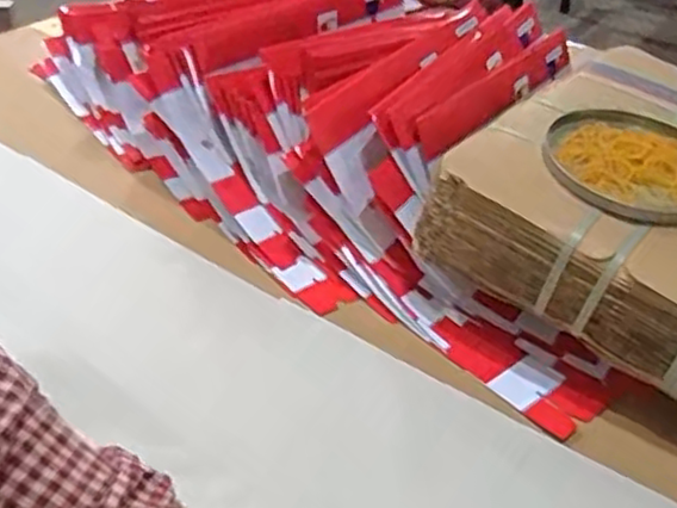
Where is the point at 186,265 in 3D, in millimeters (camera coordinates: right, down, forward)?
(-165, 12, 838)

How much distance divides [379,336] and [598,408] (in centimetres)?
21.2

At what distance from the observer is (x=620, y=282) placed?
0.607 m

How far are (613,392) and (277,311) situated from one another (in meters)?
0.332

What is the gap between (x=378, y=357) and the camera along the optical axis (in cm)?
70.5

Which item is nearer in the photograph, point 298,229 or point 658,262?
point 658,262

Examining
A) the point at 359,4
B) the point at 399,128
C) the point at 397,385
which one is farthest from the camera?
the point at 359,4

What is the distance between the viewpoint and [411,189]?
76.8cm

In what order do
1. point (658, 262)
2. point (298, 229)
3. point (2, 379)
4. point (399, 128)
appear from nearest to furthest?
point (2, 379) < point (658, 262) < point (399, 128) < point (298, 229)

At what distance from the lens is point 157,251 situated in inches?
33.82

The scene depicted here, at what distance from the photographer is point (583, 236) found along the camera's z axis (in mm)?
637

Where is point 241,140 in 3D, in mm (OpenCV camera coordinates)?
(-110, -129, 871)

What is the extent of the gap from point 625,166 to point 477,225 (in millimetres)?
153

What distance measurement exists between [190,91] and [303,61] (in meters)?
0.143

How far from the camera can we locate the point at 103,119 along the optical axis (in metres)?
1.042

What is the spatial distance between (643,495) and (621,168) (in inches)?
11.27

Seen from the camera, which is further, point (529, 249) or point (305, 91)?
point (305, 91)

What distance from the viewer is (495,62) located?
875 mm

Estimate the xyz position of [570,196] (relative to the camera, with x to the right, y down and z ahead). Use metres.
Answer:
(0.204, -0.051, 0.662)

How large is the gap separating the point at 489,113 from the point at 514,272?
26.1 cm

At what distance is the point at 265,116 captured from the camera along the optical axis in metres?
0.855

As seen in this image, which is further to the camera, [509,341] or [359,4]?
[359,4]

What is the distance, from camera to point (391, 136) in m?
0.768
